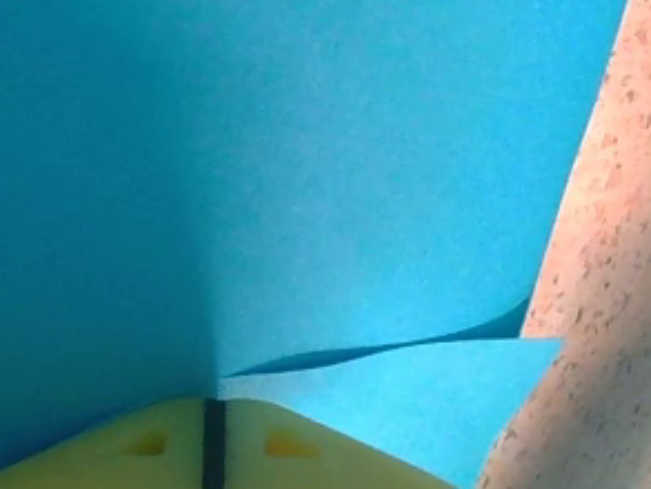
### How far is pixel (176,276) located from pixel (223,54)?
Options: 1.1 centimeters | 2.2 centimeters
2.2 centimeters

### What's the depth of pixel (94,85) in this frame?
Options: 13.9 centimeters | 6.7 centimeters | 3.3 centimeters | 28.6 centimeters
6.7 centimeters

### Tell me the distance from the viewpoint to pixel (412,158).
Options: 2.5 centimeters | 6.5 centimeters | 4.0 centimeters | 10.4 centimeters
10.4 centimeters

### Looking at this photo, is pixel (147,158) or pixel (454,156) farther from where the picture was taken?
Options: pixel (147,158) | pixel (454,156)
pixel (454,156)

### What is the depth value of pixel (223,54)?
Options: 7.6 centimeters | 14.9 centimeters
7.6 centimeters

